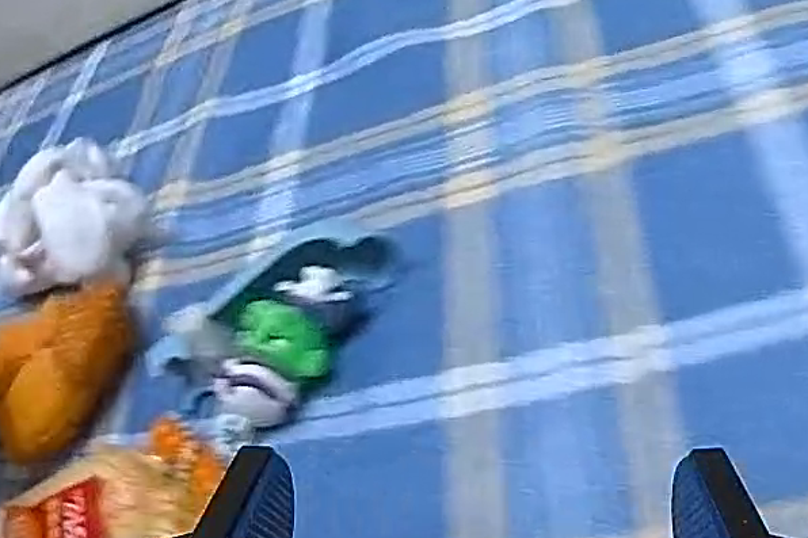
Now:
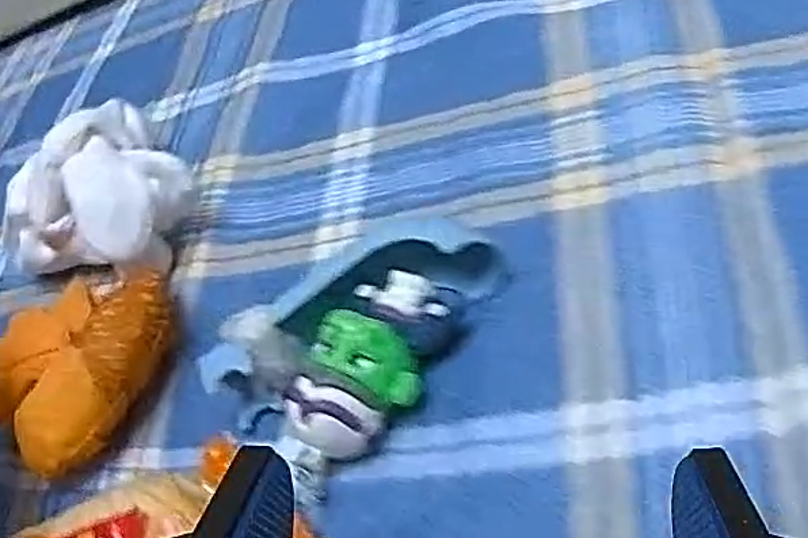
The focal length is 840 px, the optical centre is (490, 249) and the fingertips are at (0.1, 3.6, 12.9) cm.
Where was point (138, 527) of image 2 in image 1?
[96, 490]
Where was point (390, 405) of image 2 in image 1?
[301, 377]
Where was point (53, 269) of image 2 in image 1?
[30, 291]
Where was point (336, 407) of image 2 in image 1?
[256, 380]
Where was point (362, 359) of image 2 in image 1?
[276, 338]
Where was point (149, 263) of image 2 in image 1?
[109, 278]
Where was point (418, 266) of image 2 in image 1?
[328, 262]
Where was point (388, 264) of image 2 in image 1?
[303, 262]
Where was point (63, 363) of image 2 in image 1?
[36, 364]
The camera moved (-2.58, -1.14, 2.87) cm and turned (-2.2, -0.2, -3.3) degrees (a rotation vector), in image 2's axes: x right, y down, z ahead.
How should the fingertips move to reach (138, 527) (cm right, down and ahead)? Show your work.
In image 1: (96, 490)
Lens distortion: large, but it mostly cancels out here
Corrected for the turn = (96, 490) rotated by (2.2, 0.2, 3.3) degrees = (91, 432)
Parallax in y = 432 - 527 = -95 px
Pixels from centre = 432 - 249 = 183 px
Depth = (focal length · move down - pixels from centre · move ahead) / parallax = (840 · (-1.14) - 183 · 2.87) / (-95) = (-957.6 - 525.21) / (-95) = -1482.81 / (-95) = 15.6 cm
Right of the camera ≈ -7.3 cm
Down from the camera ≈ 5.8 cm
Offset = (right, down, depth) - fingertips = (-7.3, 5.8, 15.6) - (0.1, 3.6, 12.9) = (-7.4, 2.2, 2.7) cm
Would the fingertips close on that exact spot? no
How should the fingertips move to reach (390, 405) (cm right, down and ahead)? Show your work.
In image 1: (301, 377)
Lens distortion: small
Corrected for the turn = (301, 377) rotated by (2.2, 0.2, 3.3) degrees = (299, 333)
Parallax in x = 299 - 390 = -91 px
Pixels from centre = 299 - 490 = -191 px
Depth = (focal length · move right - pixels from centre · move ahead) / parallax = (840 · (-2.58) - (-191) · 2.87) / (-91) = (-2167.2 - (-548.17)) / (-91) = -1619.03 / (-91) = 17.8 cm
Right of the camera = (x - centre x) · depth / focal length = (390 - 490) · 17.8 / 840 = -2.1 cm
Down from the camera = (y - centre y) · depth / focal length = (405 - 249) · 17.8 / 840 = 3.3 cm
Offset = (right, down, depth) - fingertips = (-2.1, 3.3, 17.8) - (0.1, 3.6, 12.9) = (-2.2, -0.3, 4.9) cm
Would the fingertips close on that exact spot? no
